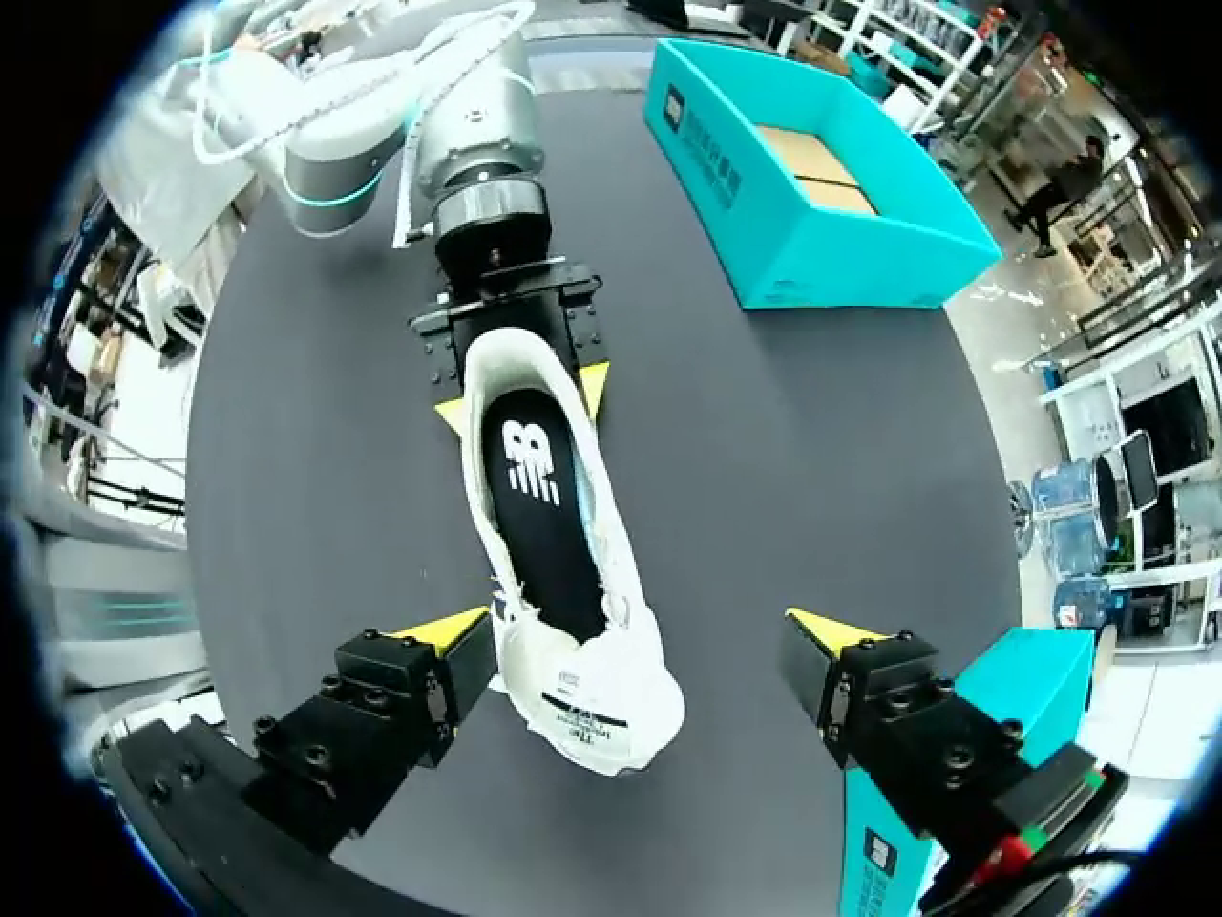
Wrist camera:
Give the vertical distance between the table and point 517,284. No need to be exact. 8 cm
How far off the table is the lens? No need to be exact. 29 cm
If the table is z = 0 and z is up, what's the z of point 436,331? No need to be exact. 7 cm
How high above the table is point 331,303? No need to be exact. 0 cm
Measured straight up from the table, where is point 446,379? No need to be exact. 6 cm
